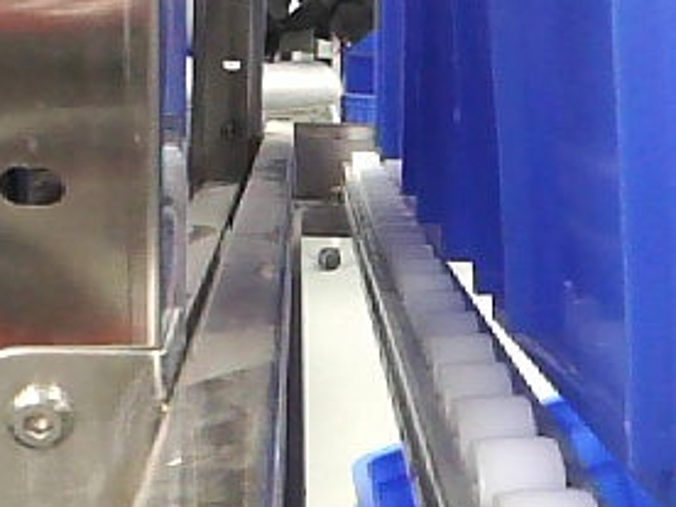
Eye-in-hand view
[request] What is the true 3D distance from point <11, 380> to the steel post at pixel <23, 84>? [millimetres] No need to be exact. Just the number.
[reply] 62
[request] If I'm looking through this camera, how far away is the steel post at pixel <23, 84>? [millimetres] No need to be exact. Just the number.
[reply] 226
[request] How far does the camera sit from point <246, 113>? [millimetres] No need to be exact. Just the number.
[reply] 882
[request] Guess how far point <30, 214> is from the lens. [millimetres] No need to be exact. Just the number.
[reply] 236
[request] Estimate how far from the lens point <270, 444> is. [millimetres] No need to be exact. Just the number.
[reply] 225
